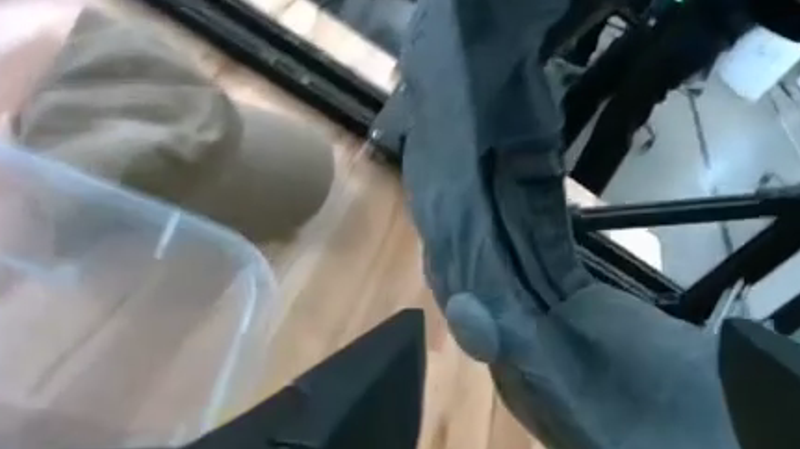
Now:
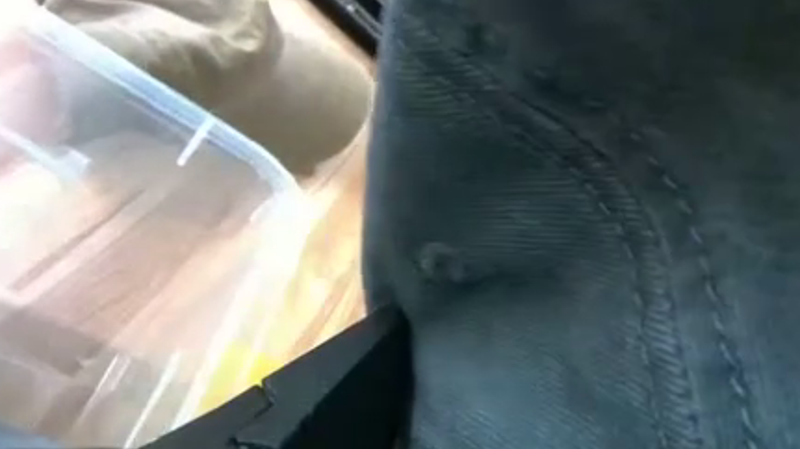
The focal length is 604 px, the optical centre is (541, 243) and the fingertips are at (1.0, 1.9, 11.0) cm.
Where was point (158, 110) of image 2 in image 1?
[132, 216]
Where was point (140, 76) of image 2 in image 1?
[111, 190]
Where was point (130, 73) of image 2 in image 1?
[102, 188]
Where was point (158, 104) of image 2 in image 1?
[131, 211]
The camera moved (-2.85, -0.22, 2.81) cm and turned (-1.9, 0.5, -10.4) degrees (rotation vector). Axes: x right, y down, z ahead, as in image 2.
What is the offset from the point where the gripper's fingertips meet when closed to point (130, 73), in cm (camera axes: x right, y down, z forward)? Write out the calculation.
In image 1: (102, 188)
Lens distortion: small, but the shift is too small to rely on once the turn is undone
Depth by eye ≈ 22.2 cm
Right of the camera ≈ -15.3 cm
Down from the camera ≈ -6.3 cm
From the fingertips = (right, down, depth) − fingertips = (-15.3, -6.3, 22.2) − (1.0, 1.9, 11.0) = (-16.3, -8.2, 11.2) cm
Would closing now pinch that exact spot? no
